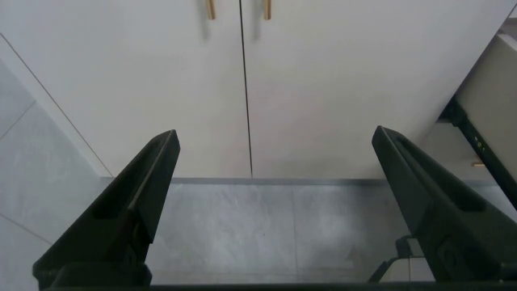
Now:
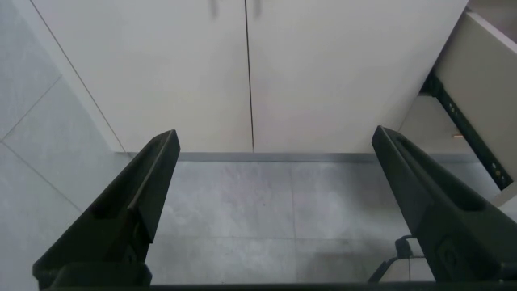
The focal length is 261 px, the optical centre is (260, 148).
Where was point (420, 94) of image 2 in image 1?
[439, 120]
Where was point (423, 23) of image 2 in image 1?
[448, 47]
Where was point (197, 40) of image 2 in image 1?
[186, 64]
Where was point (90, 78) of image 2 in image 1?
[68, 104]
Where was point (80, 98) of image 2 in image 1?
[58, 124]
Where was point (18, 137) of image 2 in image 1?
out of view
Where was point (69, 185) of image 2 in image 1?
[45, 222]
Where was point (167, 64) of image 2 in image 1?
[153, 90]
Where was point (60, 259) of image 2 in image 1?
on the gripper
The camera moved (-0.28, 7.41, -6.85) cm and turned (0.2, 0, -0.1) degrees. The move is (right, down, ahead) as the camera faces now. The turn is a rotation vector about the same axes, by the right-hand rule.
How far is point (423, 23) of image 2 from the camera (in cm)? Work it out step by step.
Same point in image 1: (448, 47)
Lens distortion: small
Corrected for the turn = (448, 47) rotated by (-0.2, 0, 0.1) degrees = (448, 48)
Shift in x = 448 - 423 = 25 px
Pixels from centre = 448 - 260 = 188 px
Depth = (focal length × move right - pixels from centre × move ahead) / shift = (261 × (-0.28) - 188 × (-6.85)) / 25 = (-73.08 - (-1287.8)) / 25 = 1214.72 / 25 = 48.6 cm
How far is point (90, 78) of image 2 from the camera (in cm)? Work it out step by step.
Same point in image 1: (68, 104)
Lens distortion: small
Corrected for the turn = (68, 104) rotated by (-0.2, 0, 0.1) degrees = (68, 105)
Shift in y = 105 - 78 = 27 px
Pixels from centre = 105 - 148 = -43 px
Depth = (focal length × move down - pixels from centre × move ahead) / shift = (261 × 7.41 - (-43) × (-6.85)) / 27 = (1934.01 - 294.55) / 27 = 1639.46 / 27 = 60.7 cm
